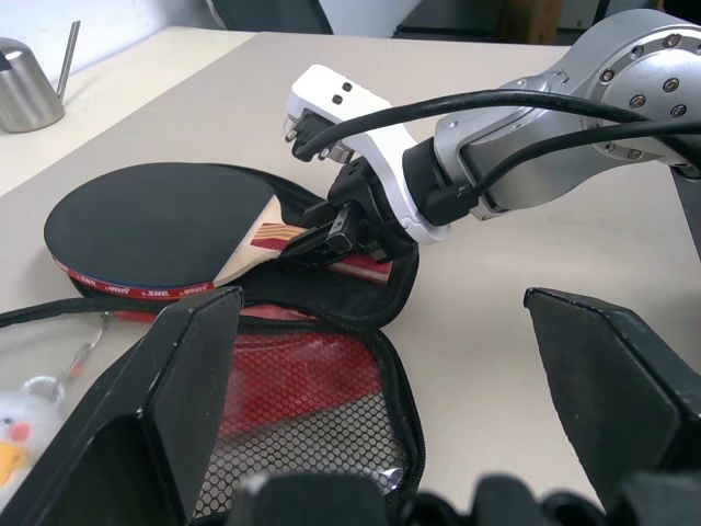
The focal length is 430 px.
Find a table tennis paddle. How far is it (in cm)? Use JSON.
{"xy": [161, 230], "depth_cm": 31.1}
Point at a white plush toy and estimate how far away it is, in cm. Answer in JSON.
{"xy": [30, 419], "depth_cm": 22.2}
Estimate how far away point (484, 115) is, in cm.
19.7
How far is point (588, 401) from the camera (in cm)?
7.8
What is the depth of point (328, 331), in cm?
25.3
